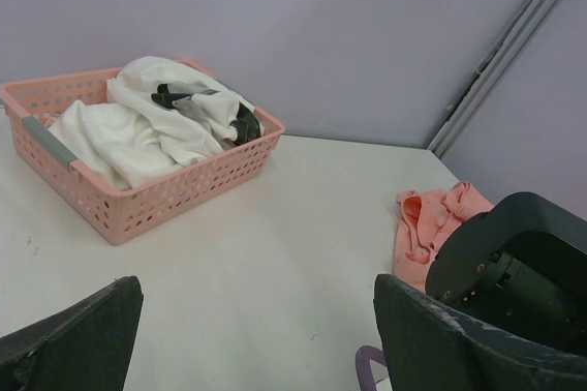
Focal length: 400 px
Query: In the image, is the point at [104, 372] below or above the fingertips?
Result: below
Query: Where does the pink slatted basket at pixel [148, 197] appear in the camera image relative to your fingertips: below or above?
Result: above
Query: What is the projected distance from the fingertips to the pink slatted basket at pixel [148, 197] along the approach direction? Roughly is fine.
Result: around 21 cm
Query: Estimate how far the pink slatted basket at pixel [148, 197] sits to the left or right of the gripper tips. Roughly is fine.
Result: left by 11 cm
